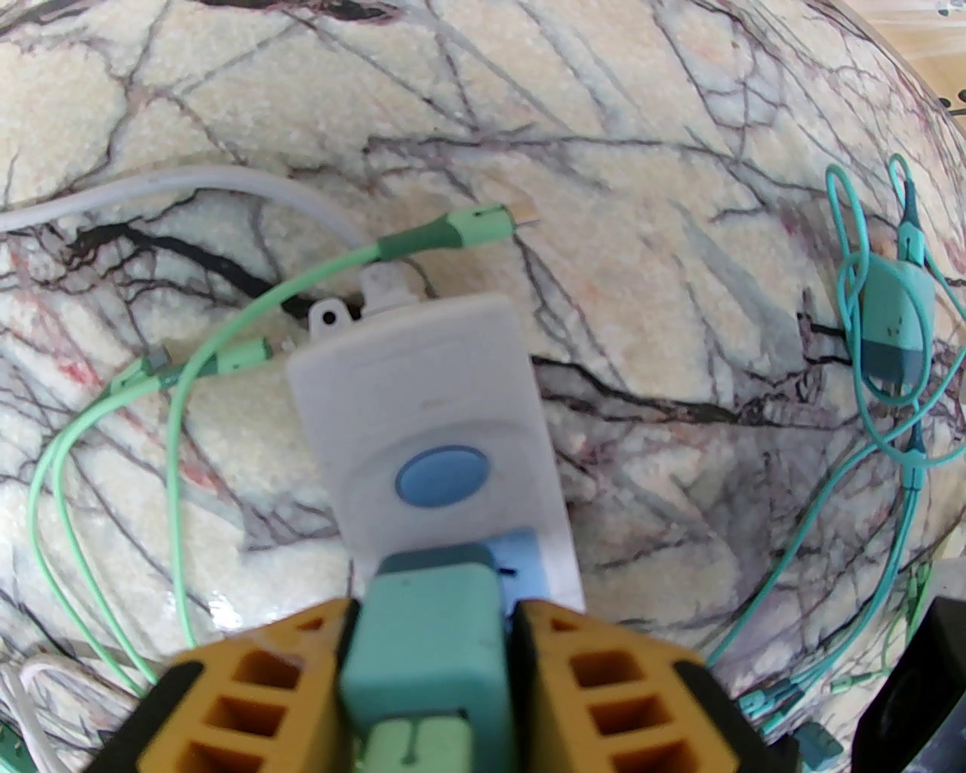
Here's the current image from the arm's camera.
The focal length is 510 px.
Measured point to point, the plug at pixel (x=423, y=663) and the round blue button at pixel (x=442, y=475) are 4.7 centimetres apart.
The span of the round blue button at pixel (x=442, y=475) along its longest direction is 2.1 centimetres.
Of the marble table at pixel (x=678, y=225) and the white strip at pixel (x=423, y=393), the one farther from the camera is the marble table.
